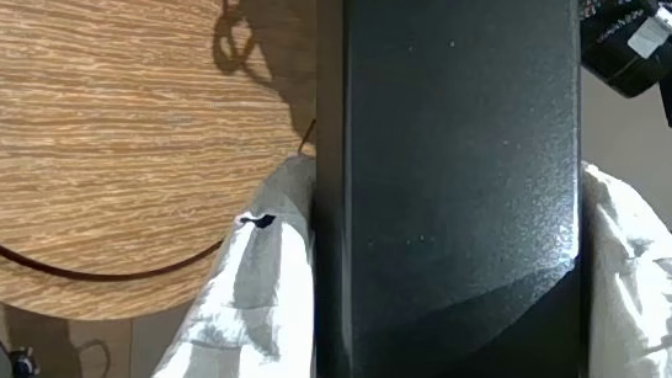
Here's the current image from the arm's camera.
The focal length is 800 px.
The surface at <99, 11> sits 34.9 centimetres from the camera.
The distance from the camera to the surface at <403, 101> comes out to 9.5 centimetres.
The image puts the surface at <160, 44> at a depth of 38.4 centimetres.
A straight line from the surface at <196, 19> to the surface at <99, 11> would be 6.3 centimetres long.
